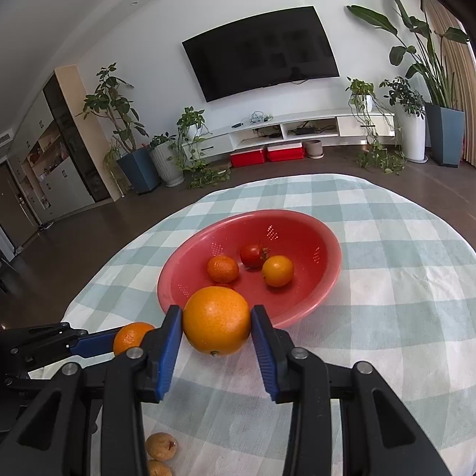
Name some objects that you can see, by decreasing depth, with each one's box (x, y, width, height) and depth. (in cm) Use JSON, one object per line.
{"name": "blue planter", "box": [117, 148, 43, 46], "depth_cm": 230.3}
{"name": "white planter", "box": [150, 142, 34, 45], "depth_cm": 218.0}
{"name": "red storage box", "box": [231, 146, 36, 21], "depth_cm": 200.8}
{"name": "red storage box", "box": [268, 142, 37, 20], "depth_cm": 183.3}
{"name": "green potted plant", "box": [81, 63, 78, 131], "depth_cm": 176.5}
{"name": "white tv stand", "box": [198, 108, 197, 53], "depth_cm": 138.4}
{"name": "red tomato", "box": [240, 245, 29, 23], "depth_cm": 28.5}
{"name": "red plastic colander", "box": [157, 209, 185, 119], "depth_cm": 23.7}

